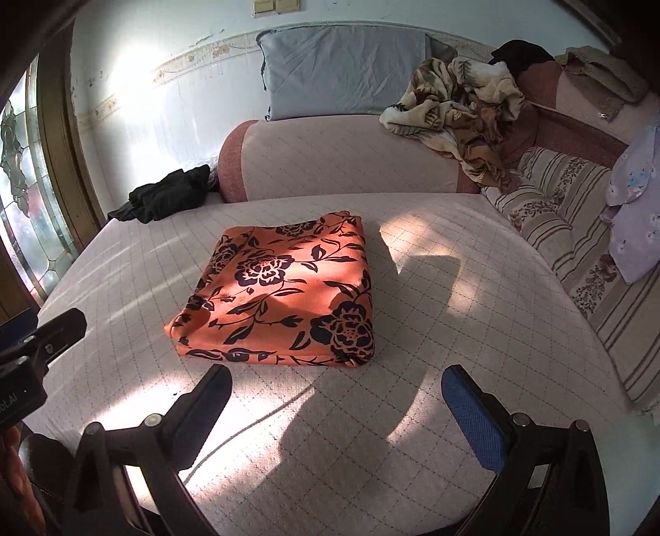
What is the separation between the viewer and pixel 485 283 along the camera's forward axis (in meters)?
0.349

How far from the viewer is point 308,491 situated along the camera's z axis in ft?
0.544

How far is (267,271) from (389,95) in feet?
2.269

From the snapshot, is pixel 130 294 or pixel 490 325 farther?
pixel 130 294

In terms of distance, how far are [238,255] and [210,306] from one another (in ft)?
0.343

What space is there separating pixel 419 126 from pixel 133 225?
87.1 cm

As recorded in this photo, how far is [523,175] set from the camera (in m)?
0.543

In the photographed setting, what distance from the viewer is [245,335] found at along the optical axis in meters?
0.240

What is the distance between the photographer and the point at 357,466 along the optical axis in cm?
18.2

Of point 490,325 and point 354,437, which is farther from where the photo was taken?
point 490,325

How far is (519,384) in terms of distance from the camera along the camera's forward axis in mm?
217

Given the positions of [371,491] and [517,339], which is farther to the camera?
[517,339]

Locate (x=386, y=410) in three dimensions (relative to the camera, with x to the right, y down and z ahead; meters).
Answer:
(0.050, 0.116, 0.222)

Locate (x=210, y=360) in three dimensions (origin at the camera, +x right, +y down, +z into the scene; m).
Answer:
(-0.148, 0.083, 0.269)

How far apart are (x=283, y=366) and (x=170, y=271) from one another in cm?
31.7

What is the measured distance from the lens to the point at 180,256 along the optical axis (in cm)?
44.3

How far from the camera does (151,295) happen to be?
1.174 ft
